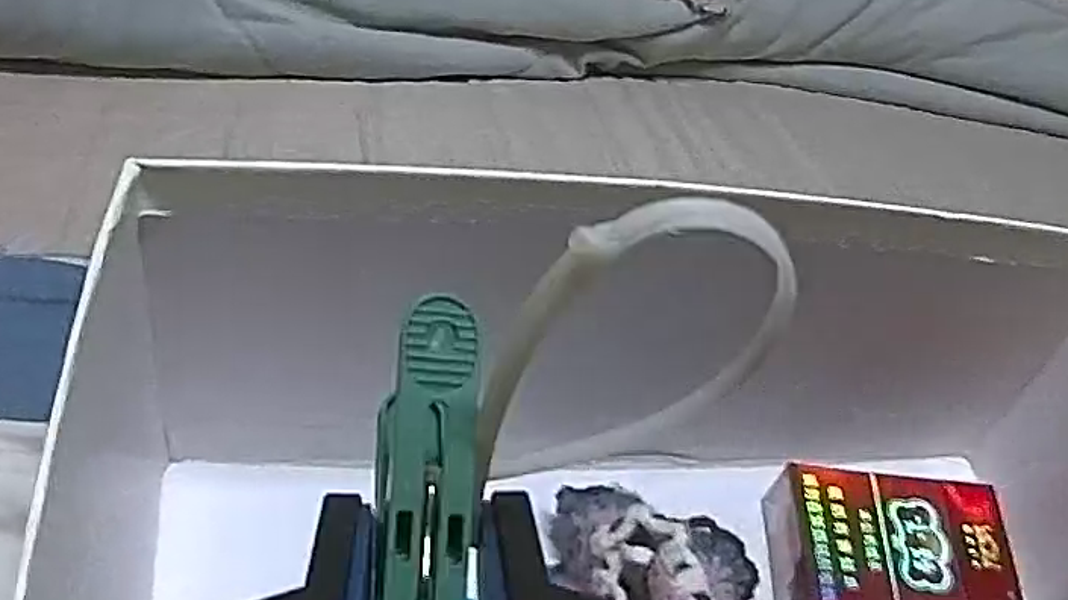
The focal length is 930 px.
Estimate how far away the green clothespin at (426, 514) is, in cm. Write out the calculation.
True size ≈ 1.2 cm
Edge pixels: (375, 513), (477, 515)
Size in the image = √((477 − 375)² + (515 − 513)²) = 102 px
Depth = focal length × true size ÷ size in the image = 930 × 1.2 ÷ 102 = 10.9 cm
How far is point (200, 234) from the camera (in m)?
0.212
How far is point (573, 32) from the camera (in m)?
0.521
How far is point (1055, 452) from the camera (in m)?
0.272
